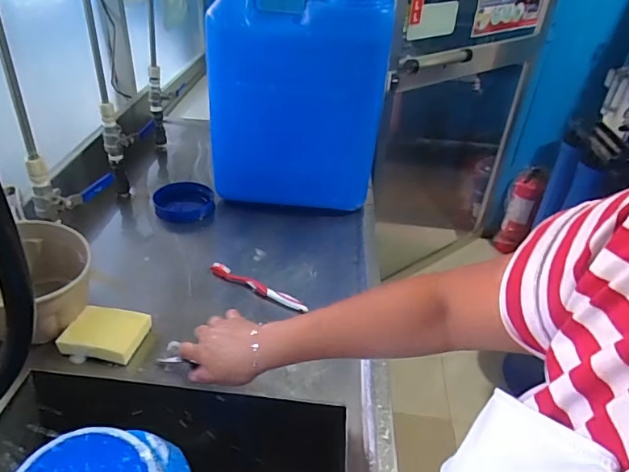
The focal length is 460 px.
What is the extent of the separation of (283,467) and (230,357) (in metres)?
0.335

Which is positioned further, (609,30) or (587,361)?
(609,30)

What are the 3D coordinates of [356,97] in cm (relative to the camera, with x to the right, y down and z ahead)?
(7.6, -25.6, 85.9)

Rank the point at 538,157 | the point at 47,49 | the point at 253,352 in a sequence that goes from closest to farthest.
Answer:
the point at 253,352
the point at 47,49
the point at 538,157

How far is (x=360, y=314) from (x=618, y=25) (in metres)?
2.060

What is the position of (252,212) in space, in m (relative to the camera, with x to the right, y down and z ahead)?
(-0.131, -0.049, 0.958)

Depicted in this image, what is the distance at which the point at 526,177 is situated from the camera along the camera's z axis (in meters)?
2.246

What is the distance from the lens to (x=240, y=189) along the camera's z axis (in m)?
0.934

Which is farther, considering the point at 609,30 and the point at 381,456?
the point at 609,30

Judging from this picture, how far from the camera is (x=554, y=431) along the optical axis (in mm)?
247

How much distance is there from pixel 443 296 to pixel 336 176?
51.5cm

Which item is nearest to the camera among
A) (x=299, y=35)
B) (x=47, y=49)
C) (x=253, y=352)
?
(x=253, y=352)

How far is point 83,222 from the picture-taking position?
926mm

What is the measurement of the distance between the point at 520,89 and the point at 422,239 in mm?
840

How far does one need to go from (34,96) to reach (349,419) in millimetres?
1089

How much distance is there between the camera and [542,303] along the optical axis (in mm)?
310

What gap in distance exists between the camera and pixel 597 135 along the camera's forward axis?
6.380 feet

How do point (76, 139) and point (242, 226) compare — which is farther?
point (76, 139)

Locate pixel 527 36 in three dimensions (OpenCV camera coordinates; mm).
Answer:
(838, -786, 1865)

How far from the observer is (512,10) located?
1761 mm

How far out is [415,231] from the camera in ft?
8.328

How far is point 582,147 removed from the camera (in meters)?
1.961

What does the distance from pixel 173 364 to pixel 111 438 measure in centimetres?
25.4
